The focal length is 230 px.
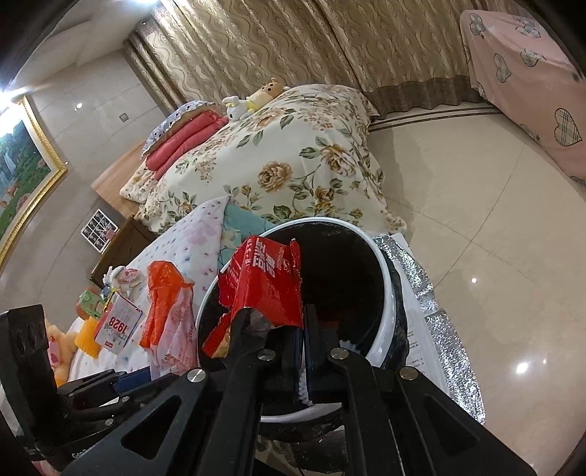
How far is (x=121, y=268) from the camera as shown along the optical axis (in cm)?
30.5

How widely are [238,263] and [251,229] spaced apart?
36.1 centimetres

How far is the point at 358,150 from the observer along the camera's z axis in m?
0.74

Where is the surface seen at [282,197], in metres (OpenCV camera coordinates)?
(-0.063, -0.217, 0.884)

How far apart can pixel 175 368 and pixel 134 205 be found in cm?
177.7

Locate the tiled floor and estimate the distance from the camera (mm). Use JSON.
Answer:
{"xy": [476, 204], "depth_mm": 644}

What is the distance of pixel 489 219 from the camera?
58.3 cm

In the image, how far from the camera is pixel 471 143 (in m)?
0.85

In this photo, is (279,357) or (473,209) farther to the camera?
(473,209)

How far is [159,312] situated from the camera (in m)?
0.14

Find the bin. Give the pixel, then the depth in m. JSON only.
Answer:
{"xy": [381, 293], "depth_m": 0.152}

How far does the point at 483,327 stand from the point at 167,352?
2.150 ft

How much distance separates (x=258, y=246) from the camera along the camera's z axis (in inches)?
4.79

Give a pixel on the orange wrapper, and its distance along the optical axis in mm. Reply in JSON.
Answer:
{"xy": [165, 310], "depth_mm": 148}

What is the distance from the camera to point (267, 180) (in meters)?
0.85

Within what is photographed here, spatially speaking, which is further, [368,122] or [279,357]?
[368,122]

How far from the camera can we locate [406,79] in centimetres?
118.8

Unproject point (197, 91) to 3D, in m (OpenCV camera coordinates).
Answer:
(-0.962, -1.531, 1.602)

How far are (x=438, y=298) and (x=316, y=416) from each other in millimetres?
560

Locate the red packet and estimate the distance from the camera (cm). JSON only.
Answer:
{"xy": [264, 286], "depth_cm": 10.4}
